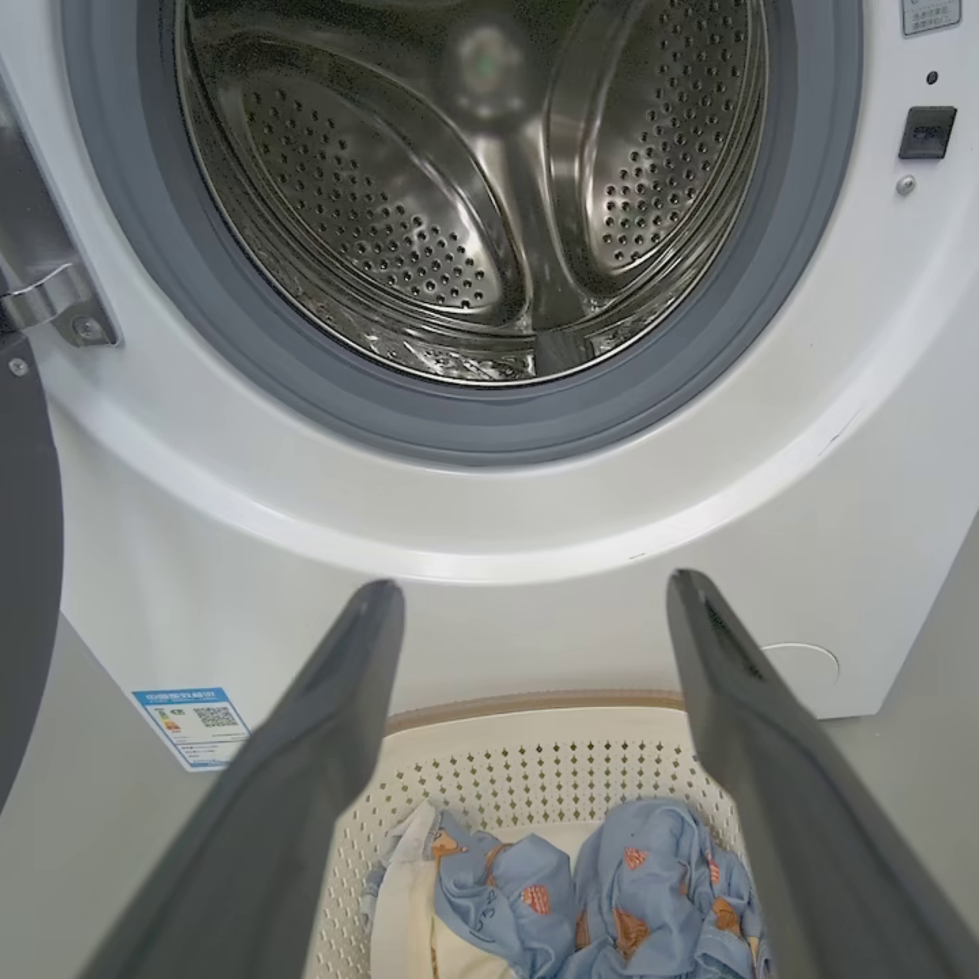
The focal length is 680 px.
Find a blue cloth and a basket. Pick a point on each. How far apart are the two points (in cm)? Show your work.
Blue cloth: at (505, 885), depth: about 42.9 cm
Basket: at (529, 770), depth: about 47.5 cm
Difference in the image plane: about 5.7 cm
Depth difference = 47.5 - 42.9 = 4.6 cm
Distance = sqrt(difference in the image plane^2 + depth difference^2) = sqrt(5.7^2 + 4.6^2) = 7.3 cm
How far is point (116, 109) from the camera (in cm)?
25.8
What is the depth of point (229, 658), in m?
0.44
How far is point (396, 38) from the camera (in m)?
0.54
